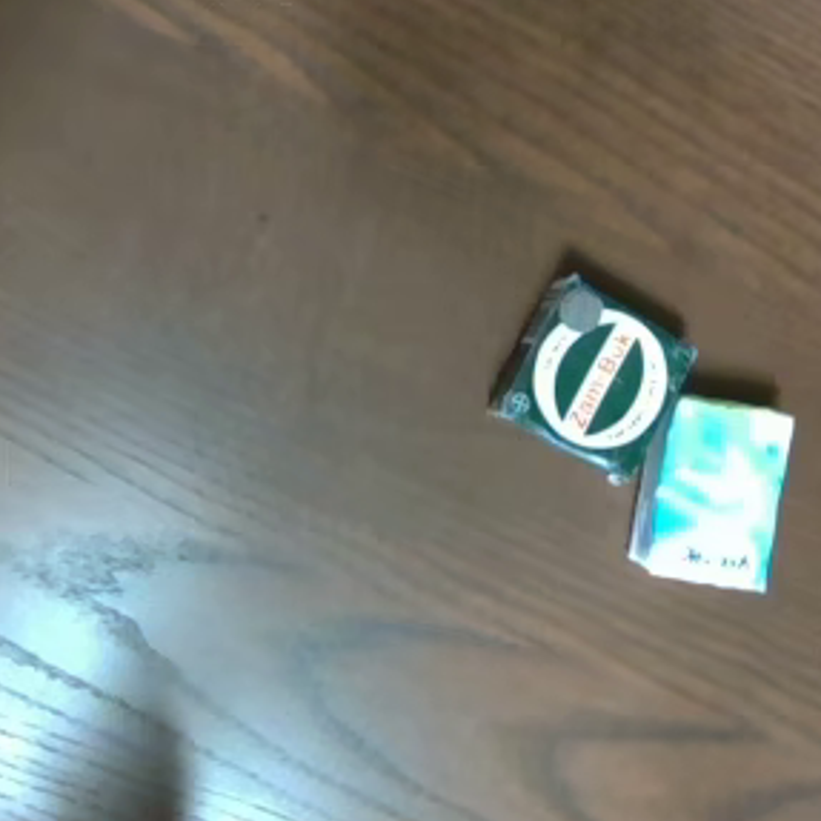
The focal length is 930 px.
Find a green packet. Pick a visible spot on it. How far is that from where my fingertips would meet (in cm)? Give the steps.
Where the fingertips would meet: pixel (376, 646), depth ~ 9.5 cm
Green packet: pixel (590, 381), depth ~ 37.7 cm
Forward = object depth - fingertip depth = 37.7 - 9.5 = 28.2 cm
Right of the fingertips ~ 8.4 cm
Down from the fingertips ~ -0.8 cm
Distance = sqrt(forward**2 + right**2 + down**2) = sqrt(28.2**2 + 8.4**2 + (-0.8)**2) = 29.4 cm
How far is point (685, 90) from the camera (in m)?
0.409
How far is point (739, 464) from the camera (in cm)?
37.8
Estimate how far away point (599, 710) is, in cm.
40.1
